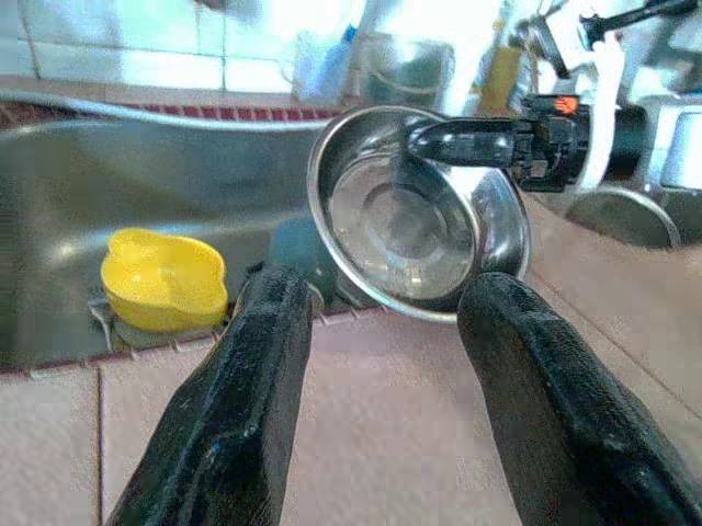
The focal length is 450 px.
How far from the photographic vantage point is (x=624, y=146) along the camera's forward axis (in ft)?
0.858

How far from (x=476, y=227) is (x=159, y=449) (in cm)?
27.2

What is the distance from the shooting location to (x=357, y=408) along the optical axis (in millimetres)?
207

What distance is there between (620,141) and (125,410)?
30.0 centimetres

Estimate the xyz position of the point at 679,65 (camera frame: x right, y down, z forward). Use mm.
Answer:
(539, -329, 718)

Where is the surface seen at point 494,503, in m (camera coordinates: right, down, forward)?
(0.059, 0.100, 0.182)

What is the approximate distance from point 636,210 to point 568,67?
0.510 metres

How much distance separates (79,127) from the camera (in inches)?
16.73

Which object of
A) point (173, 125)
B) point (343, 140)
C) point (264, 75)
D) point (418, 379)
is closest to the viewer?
point (418, 379)

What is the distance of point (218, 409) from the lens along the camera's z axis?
61 millimetres

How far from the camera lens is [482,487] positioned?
0.187 metres

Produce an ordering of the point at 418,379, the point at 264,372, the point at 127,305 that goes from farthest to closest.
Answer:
the point at 127,305 → the point at 418,379 → the point at 264,372

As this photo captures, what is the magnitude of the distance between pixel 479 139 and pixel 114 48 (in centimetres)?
41.6

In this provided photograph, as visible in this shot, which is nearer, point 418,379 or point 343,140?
point 418,379

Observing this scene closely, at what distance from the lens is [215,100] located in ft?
1.677

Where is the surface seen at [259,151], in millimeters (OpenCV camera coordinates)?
(-111, -133, 520)

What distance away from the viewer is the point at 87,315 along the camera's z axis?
0.414 metres

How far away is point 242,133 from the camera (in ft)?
1.626

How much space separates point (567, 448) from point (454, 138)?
0.869 feet

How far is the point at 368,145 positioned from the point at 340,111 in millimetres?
298

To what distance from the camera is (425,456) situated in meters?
0.194

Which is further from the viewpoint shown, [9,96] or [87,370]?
[9,96]

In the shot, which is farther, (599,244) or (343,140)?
(599,244)
